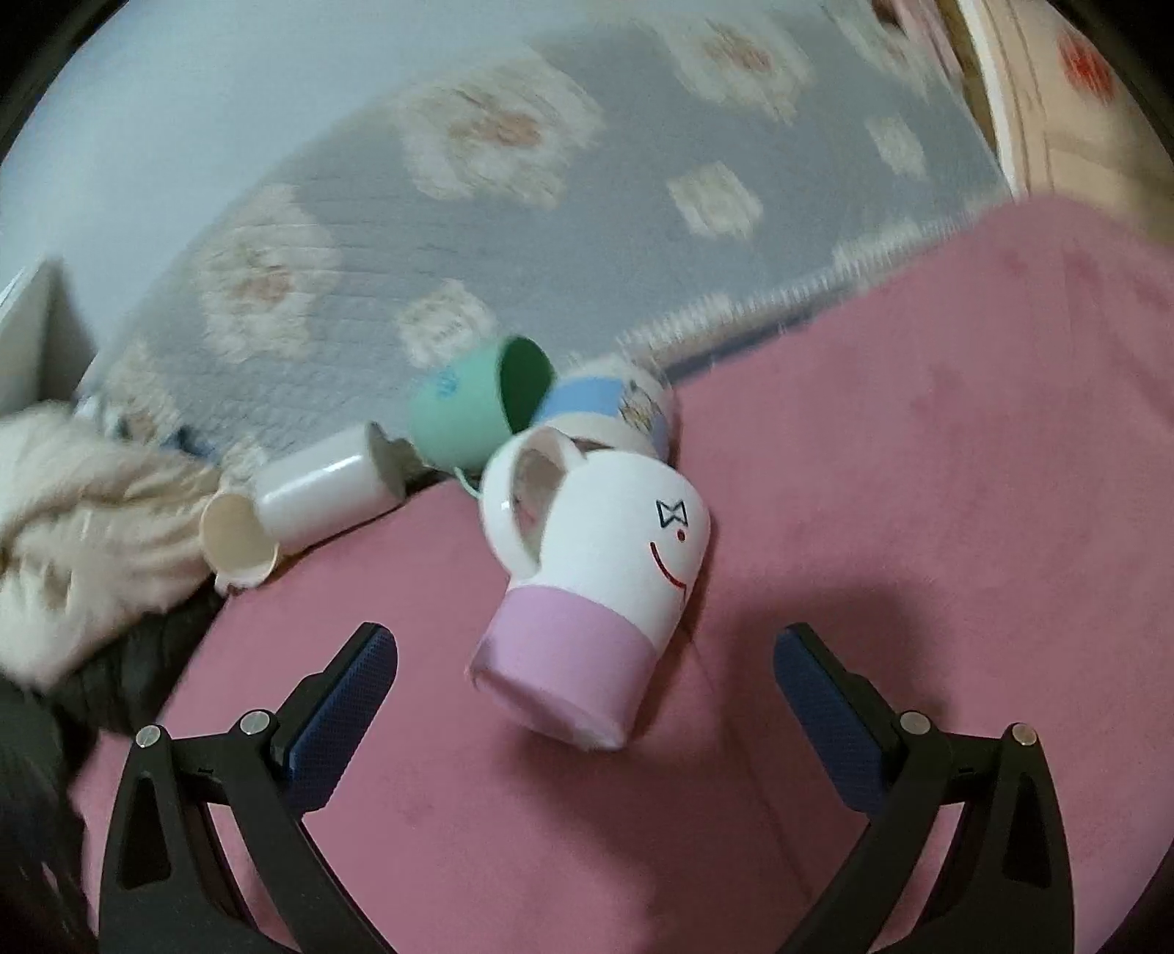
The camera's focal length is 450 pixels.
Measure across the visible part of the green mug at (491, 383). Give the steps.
True size ≈ 11.3 cm
Opposite edges: (426, 463), (529, 339)
Size in pixels = √((529 − 426)² + (463 − 339)²) = 161 px
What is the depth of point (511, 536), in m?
0.156
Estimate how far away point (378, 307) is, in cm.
38.0
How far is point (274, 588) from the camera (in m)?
0.302
